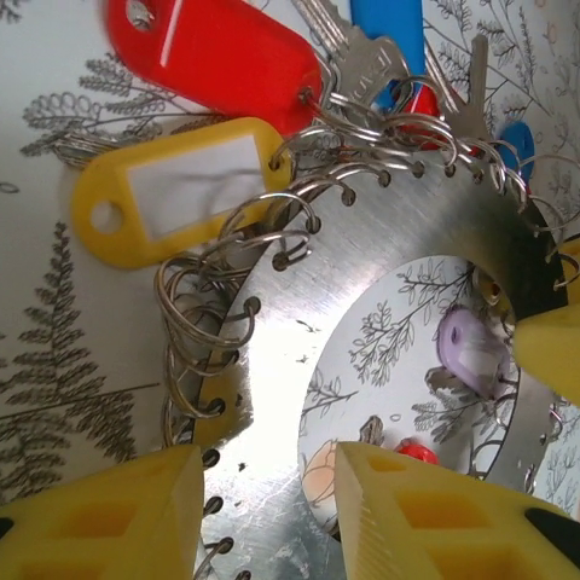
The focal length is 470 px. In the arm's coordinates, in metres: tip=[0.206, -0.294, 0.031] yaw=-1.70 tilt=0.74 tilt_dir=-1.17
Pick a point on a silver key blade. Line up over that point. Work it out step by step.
Silver key blade: pixel (330, 23)
Where the gripper would land: (228, 441)
Error right in the picture ≈ 0.035 m
Error up in the picture ≈ 0.097 m
Picture right, in the arm's axes = (cos(yaw), sin(yaw)) = (cos(-1.70), sin(-1.70)) = (-0.129, -0.992)
Picture up, in the arm's axes = (-sin(yaw), cos(yaw)) = (0.992, -0.129)
Move = error right × picture right + error up × picture up = 0.035 × (-0.129, -0.992) + 0.097 × (0.992, -0.129) = (0.092, -0.047) m
Goal = tip + move = (0.206, -0.294) + (0.092, -0.047) = (0.298, -0.341) m
Length of the move = √(0.092² + (-0.047)²) = 0.103 m
Lined up to begin with (within 0.02 m)? 0.103 ≥ 0.02, so no
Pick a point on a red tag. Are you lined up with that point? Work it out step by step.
Red tag: pixel (222, 54)
Where the gripper would land: (228, 441)
Error right in the picture ≈ -0.001 m
Error up in the picture ≈ 0.082 m
Picture right, in the arm's axes = (cos(yaw), sin(yaw)) = (cos(-1.70), sin(-1.70)) = (-0.129, -0.992)
Picture up, in the arm's axes = (-sin(yaw), cos(yaw)) = (0.992, -0.129)
Move = error right × picture right + error up × picture up = -0.001 × (-0.129, -0.992) + 0.082 × (0.992, -0.129) = (0.081, -0.010) m
Goal = tip + move = (0.206, -0.294) + (0.081, -0.010) = (0.287, -0.304) m
Length of the move = √(0.081² + (-0.010)²) = 0.082 m
Lined up (within 0.02 m)? 0.082 ≥ 0.02, so no
